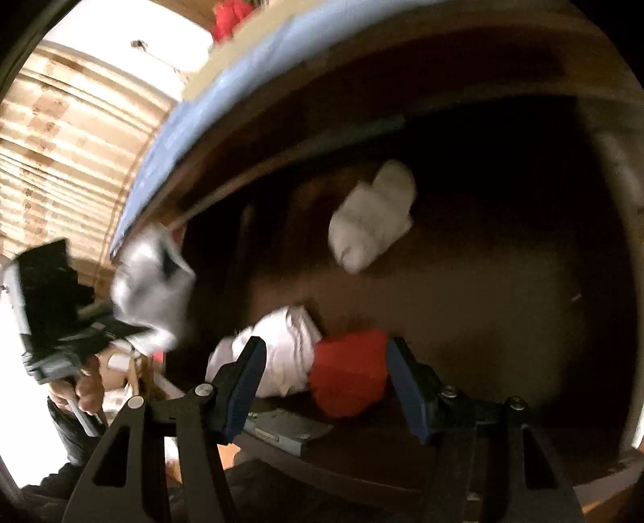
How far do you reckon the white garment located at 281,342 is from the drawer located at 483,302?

16.8cm

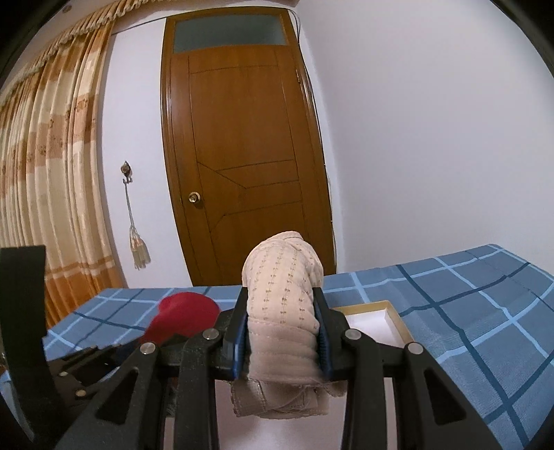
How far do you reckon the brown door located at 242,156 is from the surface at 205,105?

37.4cm

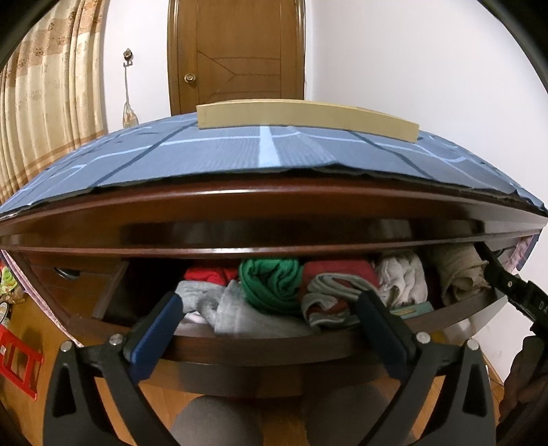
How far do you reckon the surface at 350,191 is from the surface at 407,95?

95.3cm

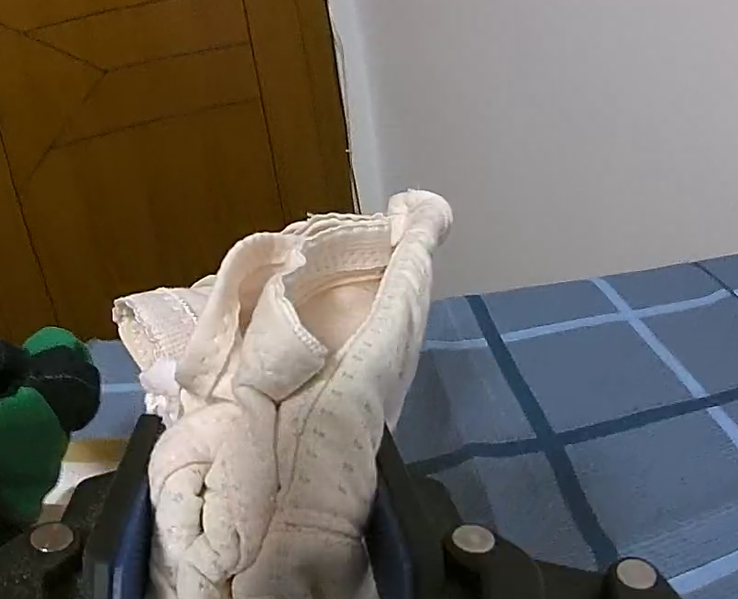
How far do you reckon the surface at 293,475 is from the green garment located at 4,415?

10.5cm

